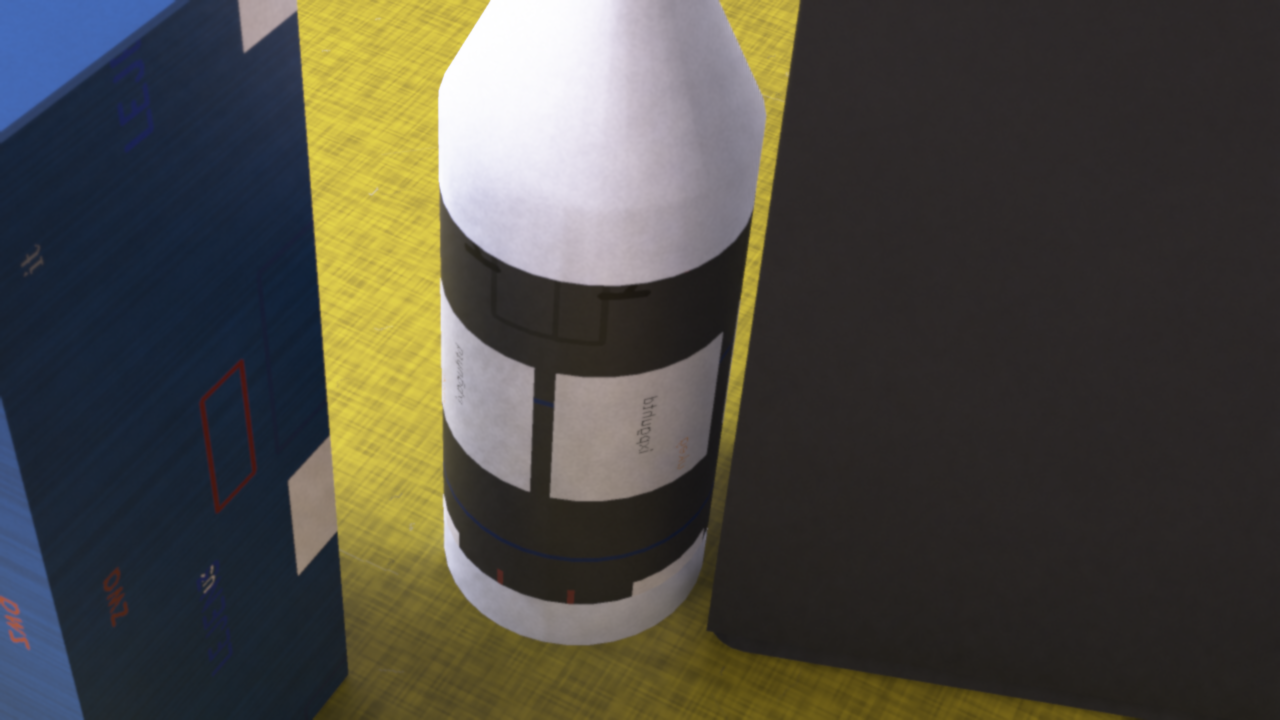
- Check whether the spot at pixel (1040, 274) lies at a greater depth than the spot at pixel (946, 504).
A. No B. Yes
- A.
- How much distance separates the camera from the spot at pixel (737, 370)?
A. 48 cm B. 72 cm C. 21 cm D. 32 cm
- A.
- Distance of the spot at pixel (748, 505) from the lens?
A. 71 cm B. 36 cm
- B.
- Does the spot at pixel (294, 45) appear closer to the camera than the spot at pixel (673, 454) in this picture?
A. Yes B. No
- A.
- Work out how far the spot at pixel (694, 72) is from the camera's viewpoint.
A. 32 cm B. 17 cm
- A.
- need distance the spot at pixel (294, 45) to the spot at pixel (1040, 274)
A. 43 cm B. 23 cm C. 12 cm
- C.
